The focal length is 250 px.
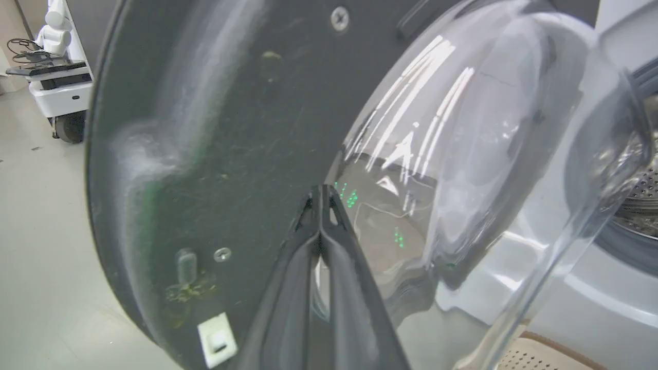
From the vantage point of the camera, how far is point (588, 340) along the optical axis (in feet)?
1.368

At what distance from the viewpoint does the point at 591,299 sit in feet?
1.284

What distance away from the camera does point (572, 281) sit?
1.325 ft

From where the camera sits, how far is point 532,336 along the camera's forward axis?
0.419m

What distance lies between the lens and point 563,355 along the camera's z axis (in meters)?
0.398

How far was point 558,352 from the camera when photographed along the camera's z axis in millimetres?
400

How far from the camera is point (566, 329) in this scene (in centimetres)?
43.6
